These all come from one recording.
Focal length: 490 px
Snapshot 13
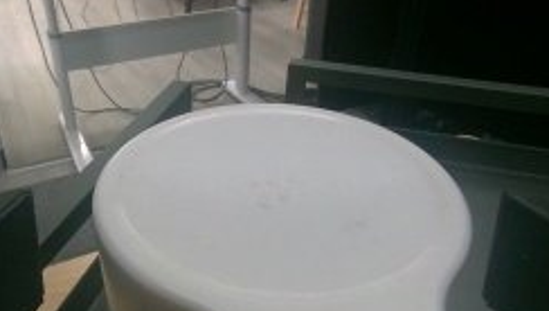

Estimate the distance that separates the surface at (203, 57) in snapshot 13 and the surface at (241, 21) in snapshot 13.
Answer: 0.57 meters.
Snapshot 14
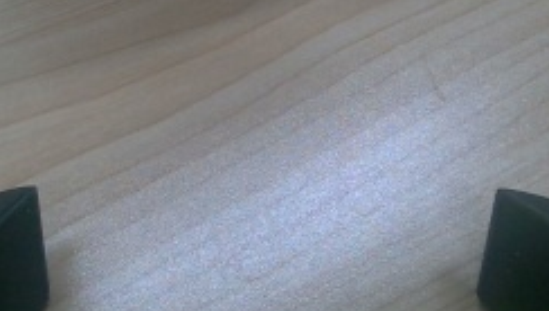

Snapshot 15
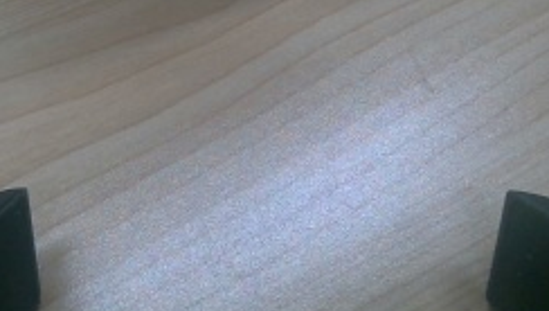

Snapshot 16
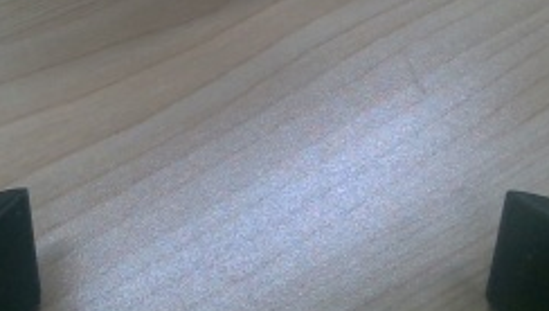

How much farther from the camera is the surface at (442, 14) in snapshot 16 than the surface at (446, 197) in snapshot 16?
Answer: 0.04 meters.
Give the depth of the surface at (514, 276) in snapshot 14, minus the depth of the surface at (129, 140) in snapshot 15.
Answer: -0.04 meters.
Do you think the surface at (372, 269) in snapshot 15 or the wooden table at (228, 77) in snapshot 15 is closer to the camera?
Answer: The surface at (372, 269) in snapshot 15.
